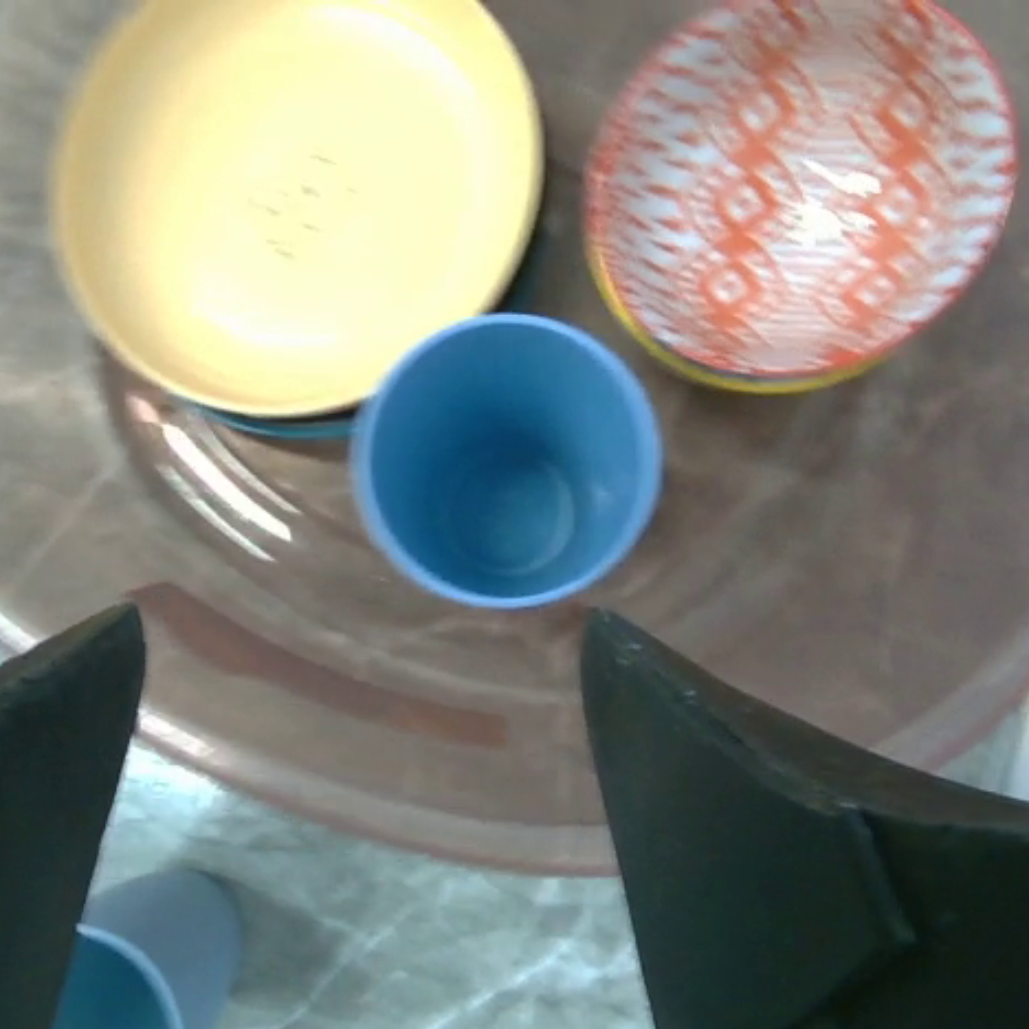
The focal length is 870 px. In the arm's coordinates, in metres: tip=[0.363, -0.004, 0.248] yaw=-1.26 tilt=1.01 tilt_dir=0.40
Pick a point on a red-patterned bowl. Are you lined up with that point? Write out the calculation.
Red-patterned bowl: pixel (803, 163)
Spot straight below the gripper: (455, 631)
Error right in the picture: about 0.129 m
Error up in the picture: about 0.162 m
Picture right, in the arm's axes = (cos(yaw), sin(yaw)) = (cos(-1.26), sin(-1.26)) = (0.306, -0.952)
Picture up, in the arm's axes = (-sin(yaw), cos(yaw)) = (0.952, 0.306)
Move = error right * picture right + error up * picture up = 0.129 * (0.306, -0.952) + 0.162 * (0.952, 0.306) = (0.194, -0.073) m
Target = tip + move = (0.363, -0.004) + (0.194, -0.073) = (0.557, -0.077) m
Distance to move = sqrt(0.194^2 + (-0.073)^2) = 0.207 m
Lined up (within 0.02 m)? 0.207 >= 0.02, so no
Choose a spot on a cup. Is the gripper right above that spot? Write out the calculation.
Cup: pixel (506, 445)
Spot straight below the gripper: (455, 631)
Error right in the picture: about 0.024 m
Error up in the picture: about 0.081 m
Picture right, in the arm's axes = (cos(yaw), sin(yaw)) = (cos(-1.26), sin(-1.26)) = (0.306, -0.952)
Picture up, in the arm's axes = (-sin(yaw), cos(yaw)) = (0.952, 0.306)
Move = error right * picture right + error up * picture up = 0.024 * (0.306, -0.952) + 0.081 * (0.952, 0.306) = (0.084, 0.002) m
Target = tip + move = (0.363, -0.004) + (0.084, 0.002) = (0.447, -0.002) m
Distance to move = sqrt(0.084^2 + 0.002^2) = 0.084 m
Lined up (within 0.02 m)? 0.084 >= 0.02, so no
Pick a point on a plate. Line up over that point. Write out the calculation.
Plate: pixel (300, 181)
Spot straight below the gripper: (455, 631)
Error right in the picture: about -0.061 m
Error up in the picture: about 0.190 m
Picture right, in the arm's axes = (cos(yaw), sin(yaw)) = (cos(-1.26), sin(-1.26)) = (0.306, -0.952)
Picture up, in the arm's axes = (-sin(yaw), cos(yaw)) = (0.952, 0.306)
Move = error right * picture right + error up * picture up = -0.061 * (0.306, -0.952) + 0.190 * (0.952, 0.306) = (0.162, 0.116) m
Target = tip + move = (0.363, -0.004) + (0.162, 0.116) = (0.525, 0.112) m
Distance to move = sqrt(0.162^2 + 0.116^2) = 0.199 m
Already lined up (within 0.02 m)? 0.199 >= 0.02, so no
